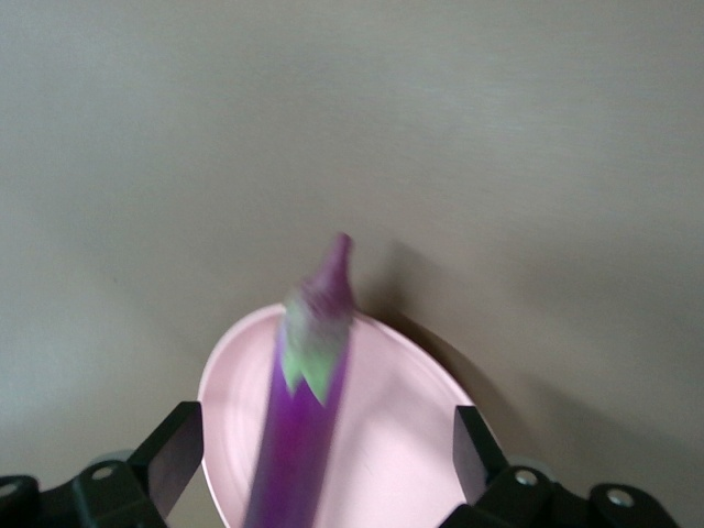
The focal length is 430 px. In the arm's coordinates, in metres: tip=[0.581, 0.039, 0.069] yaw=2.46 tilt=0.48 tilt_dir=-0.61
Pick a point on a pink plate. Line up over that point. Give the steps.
Pink plate: pixel (389, 477)
Where the gripper would land: (394, 373)
Offset right in the image ≈ -0.004 m
Offset up in the image ≈ -0.063 m
Image right, in the arm's axes = (cos(yaw), sin(yaw)) = (cos(2.46), sin(2.46)) = (-0.777, 0.630)
Image up, in the arm's axes = (-sin(yaw), cos(yaw)) = (-0.630, -0.777)
Move = offset right × image right + offset up × image up = -0.004 × (-0.777, 0.630) + (-0.063) × (-0.630, -0.777) = (0.043, 0.046) m
Target = tip + move = (0.581, 0.039) + (0.043, 0.046) = (0.624, 0.085) m
Distance to move = √(0.043² + 0.046²) = 0.063 m
Already lined up (within 0.02 m)? 0.063 ≥ 0.02, so no
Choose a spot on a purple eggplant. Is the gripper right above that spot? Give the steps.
Purple eggplant: pixel (311, 351)
Where the gripper would land: (394, 373)
Offset right in the image ≈ -0.014 m
Offset up in the image ≈ 0.026 m
Image right, in the arm's axes = (cos(yaw), sin(yaw)) = (cos(2.46), sin(2.46)) = (-0.777, 0.630)
Image up, in the arm's axes = (-sin(yaw), cos(yaw)) = (-0.630, -0.777)
Move = offset right × image right + offset up × image up = -0.014 × (-0.777, 0.630) + 0.026 × (-0.630, -0.777) = (-0.006, -0.029) m
Target = tip + move = (0.581, 0.039) + (-0.006, -0.029) = (0.575, 0.010) m
Distance to move = √((-0.006)² + (-0.029)²) = 0.030 m
Lined up (within 0.02 m)? 0.030 ≥ 0.02, so no
